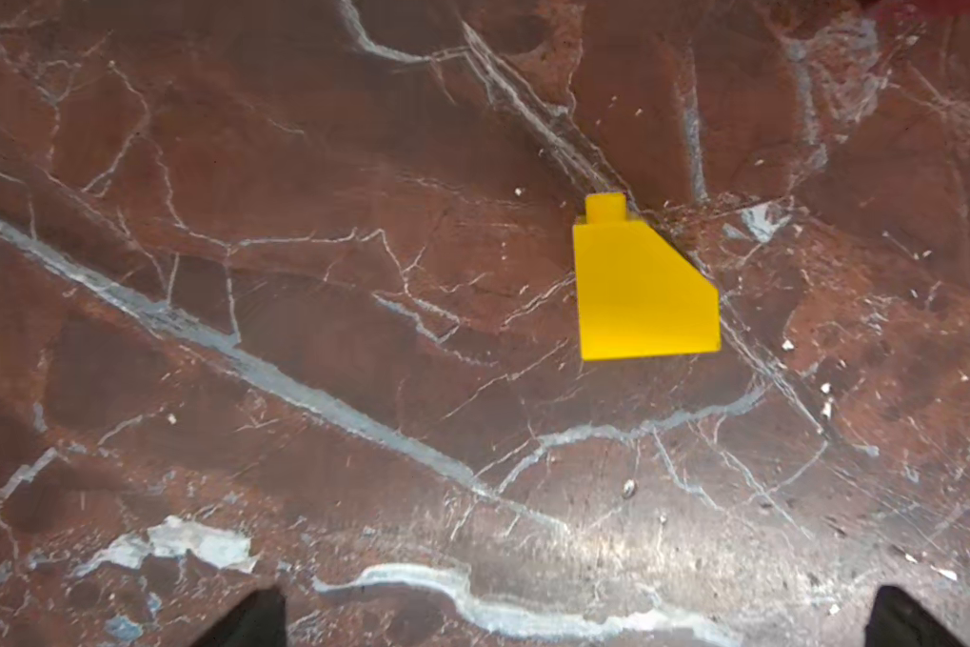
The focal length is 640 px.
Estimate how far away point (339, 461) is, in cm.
18.4
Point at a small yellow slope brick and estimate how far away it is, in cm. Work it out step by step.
Location: (638, 293)
Opposite edges: (643, 220), (652, 357)
Size in the image = sqrt((652 - 643)^2 + (357 - 220)^2) = 137 px
Real size: about 2.9 cm
Distance = focal length * real size / size in the image = 640 * 2.9 / 137 = 13.5 cm
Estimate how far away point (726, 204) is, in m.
0.171
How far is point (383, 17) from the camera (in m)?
0.168
